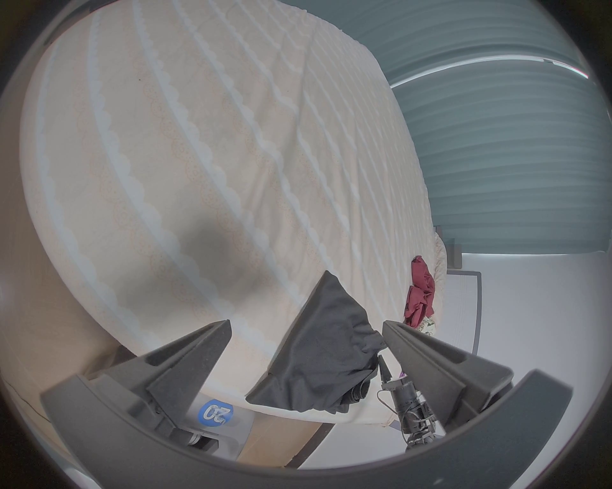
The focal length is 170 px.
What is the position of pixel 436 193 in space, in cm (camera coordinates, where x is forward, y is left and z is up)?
(125.7, -122.6, 47.7)

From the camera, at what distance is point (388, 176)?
45.6 centimetres

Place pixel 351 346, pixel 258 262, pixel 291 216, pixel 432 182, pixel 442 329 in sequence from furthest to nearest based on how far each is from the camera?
pixel 432 182 → pixel 442 329 → pixel 351 346 → pixel 291 216 → pixel 258 262

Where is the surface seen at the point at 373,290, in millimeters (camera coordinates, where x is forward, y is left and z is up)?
(372, -163, -111)

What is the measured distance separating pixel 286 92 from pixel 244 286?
28.5 centimetres

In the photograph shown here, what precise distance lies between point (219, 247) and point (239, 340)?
104 millimetres

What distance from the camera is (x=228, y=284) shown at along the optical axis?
157 millimetres

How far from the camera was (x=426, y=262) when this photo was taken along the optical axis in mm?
862

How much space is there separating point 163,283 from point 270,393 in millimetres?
183

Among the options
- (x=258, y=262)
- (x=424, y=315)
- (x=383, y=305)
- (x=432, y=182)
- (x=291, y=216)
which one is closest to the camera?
(x=258, y=262)

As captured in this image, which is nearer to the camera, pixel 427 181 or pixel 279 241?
pixel 279 241

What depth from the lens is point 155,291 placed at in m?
0.111

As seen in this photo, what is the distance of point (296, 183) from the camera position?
21.7cm

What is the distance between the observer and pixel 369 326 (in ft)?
1.051

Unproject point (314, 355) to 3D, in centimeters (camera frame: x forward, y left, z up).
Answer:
(21.1, -1.3, -16.1)

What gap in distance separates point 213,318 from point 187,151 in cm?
16.7

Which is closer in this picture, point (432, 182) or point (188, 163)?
point (188, 163)

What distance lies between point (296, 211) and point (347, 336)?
22.9 centimetres

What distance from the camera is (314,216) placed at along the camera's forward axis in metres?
0.240

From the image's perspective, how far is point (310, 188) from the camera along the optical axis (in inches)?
9.24

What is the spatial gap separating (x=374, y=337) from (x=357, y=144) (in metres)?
0.445

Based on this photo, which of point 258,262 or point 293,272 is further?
point 293,272

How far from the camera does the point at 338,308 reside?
25.2cm
